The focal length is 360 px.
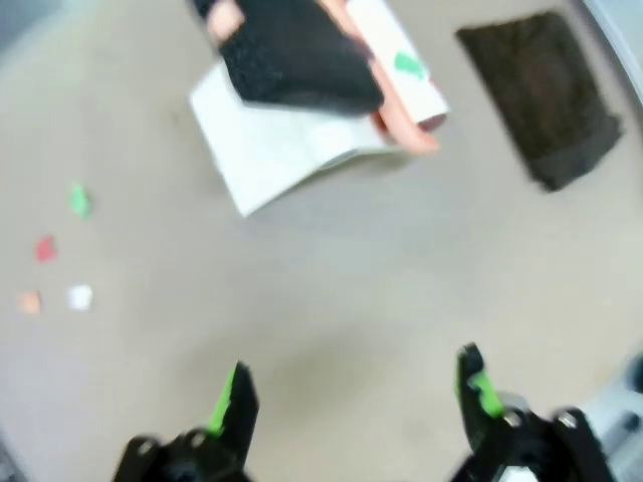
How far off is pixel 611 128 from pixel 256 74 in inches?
15.07

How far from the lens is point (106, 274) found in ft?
0.808

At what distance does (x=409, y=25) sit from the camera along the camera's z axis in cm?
27.5

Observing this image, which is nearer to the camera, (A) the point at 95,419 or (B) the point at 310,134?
(B) the point at 310,134

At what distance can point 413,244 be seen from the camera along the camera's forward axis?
10.81 inches

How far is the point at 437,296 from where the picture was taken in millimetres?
277

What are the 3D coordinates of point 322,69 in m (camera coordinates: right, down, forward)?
(0.000, -0.069, 0.132)

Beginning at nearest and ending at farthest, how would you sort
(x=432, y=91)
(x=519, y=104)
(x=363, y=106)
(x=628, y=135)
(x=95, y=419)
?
(x=363, y=106) < (x=432, y=91) < (x=95, y=419) < (x=519, y=104) < (x=628, y=135)

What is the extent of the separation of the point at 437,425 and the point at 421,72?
0.279m

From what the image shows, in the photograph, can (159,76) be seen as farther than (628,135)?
No

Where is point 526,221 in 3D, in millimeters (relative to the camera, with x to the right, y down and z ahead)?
(182, -22, 288)

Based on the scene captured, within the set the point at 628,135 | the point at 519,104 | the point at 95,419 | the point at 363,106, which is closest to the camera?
the point at 363,106

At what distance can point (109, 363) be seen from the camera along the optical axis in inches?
9.63

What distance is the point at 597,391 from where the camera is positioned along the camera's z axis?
1.002ft

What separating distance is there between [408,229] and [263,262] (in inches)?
4.41

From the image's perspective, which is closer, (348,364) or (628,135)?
(348,364)

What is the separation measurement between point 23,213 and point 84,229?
0.233 feet

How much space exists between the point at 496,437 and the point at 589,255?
0.315 m

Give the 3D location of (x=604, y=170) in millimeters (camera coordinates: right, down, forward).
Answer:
(303, -82, 301)

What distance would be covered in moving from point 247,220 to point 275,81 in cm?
15.7

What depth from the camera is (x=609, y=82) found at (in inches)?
11.98

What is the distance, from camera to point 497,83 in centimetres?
27.9

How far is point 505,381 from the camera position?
0.287 meters
